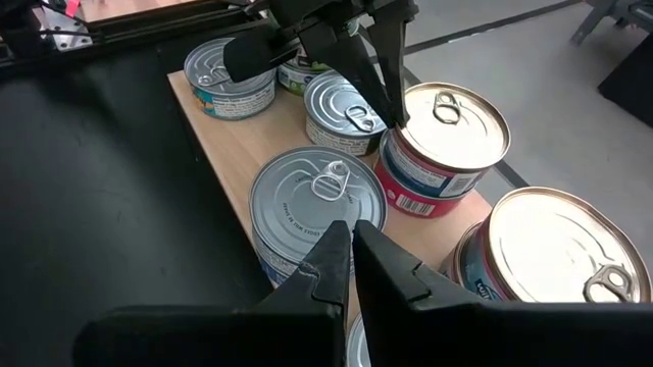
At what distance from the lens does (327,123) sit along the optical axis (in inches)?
11.13

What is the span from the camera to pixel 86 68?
0.546 meters

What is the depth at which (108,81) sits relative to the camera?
1.760 feet

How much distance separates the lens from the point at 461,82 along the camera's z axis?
1.917 m

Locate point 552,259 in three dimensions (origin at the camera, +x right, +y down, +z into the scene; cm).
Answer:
(12.3, 4.2, 17.8)

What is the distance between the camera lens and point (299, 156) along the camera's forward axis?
0.731 feet

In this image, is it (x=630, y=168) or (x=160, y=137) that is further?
(x=630, y=168)

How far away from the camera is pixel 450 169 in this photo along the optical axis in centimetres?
22.4

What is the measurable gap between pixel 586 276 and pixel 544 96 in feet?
7.005

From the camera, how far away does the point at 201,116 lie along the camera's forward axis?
31.8 cm

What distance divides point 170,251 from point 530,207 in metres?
0.368

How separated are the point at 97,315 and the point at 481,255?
14.86 inches

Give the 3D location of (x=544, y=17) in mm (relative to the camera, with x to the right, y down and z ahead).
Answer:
(1620, -1208, 2430)

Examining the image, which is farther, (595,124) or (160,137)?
(595,124)

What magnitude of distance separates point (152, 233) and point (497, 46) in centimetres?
240.4

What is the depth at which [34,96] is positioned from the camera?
50.3cm

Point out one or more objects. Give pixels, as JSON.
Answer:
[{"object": "pull ring", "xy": [338, 169]}]

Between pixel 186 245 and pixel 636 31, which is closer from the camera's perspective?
pixel 186 245
